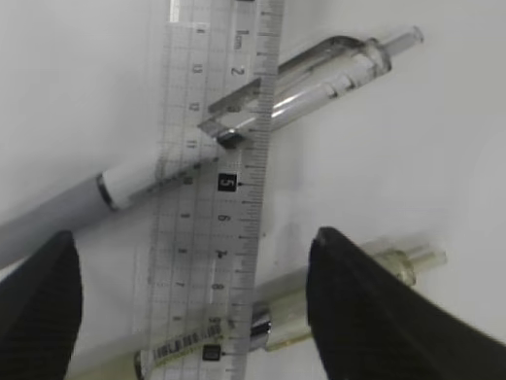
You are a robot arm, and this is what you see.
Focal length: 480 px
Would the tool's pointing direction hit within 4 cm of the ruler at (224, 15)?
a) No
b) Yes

a) No

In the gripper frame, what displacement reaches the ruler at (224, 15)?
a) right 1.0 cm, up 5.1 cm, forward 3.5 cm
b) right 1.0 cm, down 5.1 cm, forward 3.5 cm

a) right 1.0 cm, up 5.1 cm, forward 3.5 cm

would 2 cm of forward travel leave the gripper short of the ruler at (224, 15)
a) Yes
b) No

a) Yes

